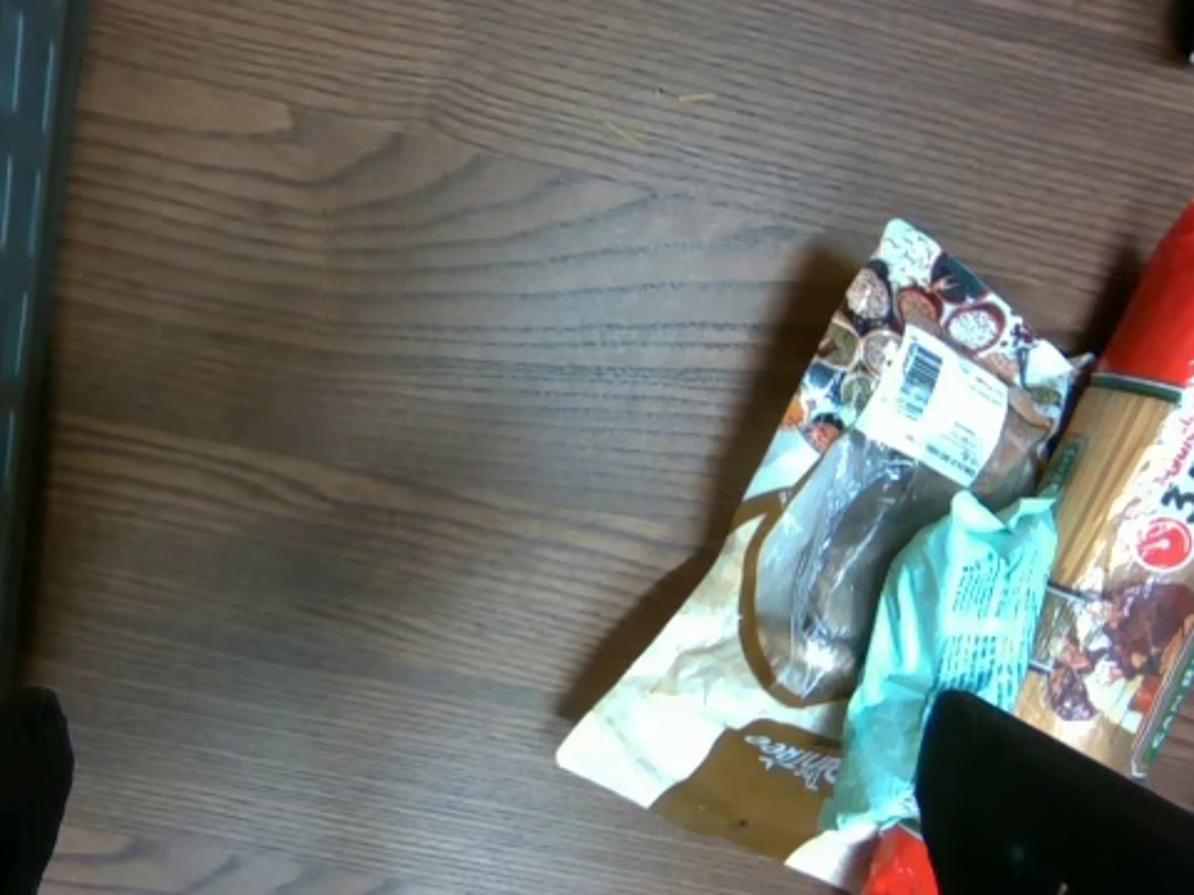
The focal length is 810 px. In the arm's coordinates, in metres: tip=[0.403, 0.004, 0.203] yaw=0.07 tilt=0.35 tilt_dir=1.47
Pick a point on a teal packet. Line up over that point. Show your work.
Teal packet: pixel (968, 573)
Going straight down, the gripper lands at: (447, 478)
Offset right in the image ≈ 0.170 m
Offset up in the image ≈ -0.023 m
Image right, in the arm's axes = (cos(yaw), sin(yaw)) = (cos(0.07), sin(0.07)) = (0.998, 0.070)
Image up, in the arm's axes = (-sin(yaw), cos(yaw)) = (-0.070, 0.998)
Move = offset right × image right + offset up × image up = 0.170 × (0.998, 0.070) + (-0.023) × (-0.070, 0.998) = (0.171, -0.011) m
Target = tip + move = (0.403, 0.004) + (0.171, -0.011) = (0.574, -0.007) m
Length of the move = √(0.171² + (-0.011)²) = 0.171 m
Lined up before the move (within 0.02 m)? 0.171 ≥ 0.02, so no
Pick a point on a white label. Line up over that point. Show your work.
White label: pixel (936, 408)
Going straight down, the gripper lands at: (447, 478)
Offset right in the image ≈ 0.162 m
Offset up in the image ≈ 0.030 m
Image right, in the arm's axes = (cos(yaw), sin(yaw)) = (cos(0.07), sin(0.07)) = (0.998, 0.070)
Image up, in the arm's axes = (-sin(yaw), cos(yaw)) = (-0.070, 0.998)
Move = offset right × image right + offset up × image up = 0.162 × (0.998, 0.070) + 0.030 × (-0.070, 0.998) = (0.160, 0.041) m
Target = tip + move = (0.403, 0.004) + (0.160, 0.041) = (0.563, 0.045) m
Length of the move = √(0.160² + 0.041²) = 0.165 m
Lined up before the move (within 0.02 m)? 0.165 ≥ 0.02, so no
